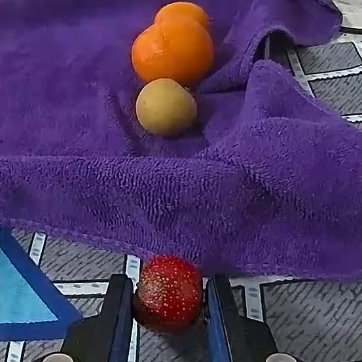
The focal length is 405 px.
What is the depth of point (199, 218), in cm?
13.0
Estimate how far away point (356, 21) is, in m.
0.24
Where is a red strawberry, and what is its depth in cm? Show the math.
Location: (168, 291)
Edges: (162, 332), (177, 258)
Size in the image = sqrt((177 - 162)^2 + (332 - 258)^2) = 76 px
True size: about 2.2 cm
Depth = focal length * true size / size in the image = 405 * 2.2 / 76 = 11.7 cm
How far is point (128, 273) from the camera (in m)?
0.15
